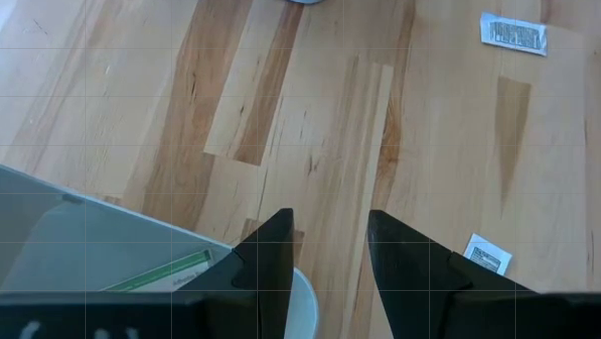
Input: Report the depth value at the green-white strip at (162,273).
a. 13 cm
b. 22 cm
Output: b.
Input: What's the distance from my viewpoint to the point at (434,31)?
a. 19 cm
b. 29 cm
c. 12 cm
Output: b.
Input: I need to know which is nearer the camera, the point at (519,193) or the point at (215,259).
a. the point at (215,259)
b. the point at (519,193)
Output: a.
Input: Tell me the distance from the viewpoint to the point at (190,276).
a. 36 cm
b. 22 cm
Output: b.
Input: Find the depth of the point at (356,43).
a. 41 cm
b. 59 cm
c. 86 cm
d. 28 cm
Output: d.
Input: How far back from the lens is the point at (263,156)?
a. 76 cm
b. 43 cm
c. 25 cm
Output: c.
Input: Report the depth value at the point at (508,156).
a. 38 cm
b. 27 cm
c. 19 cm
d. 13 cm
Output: b.
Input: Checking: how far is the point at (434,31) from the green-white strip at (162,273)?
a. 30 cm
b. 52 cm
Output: a.
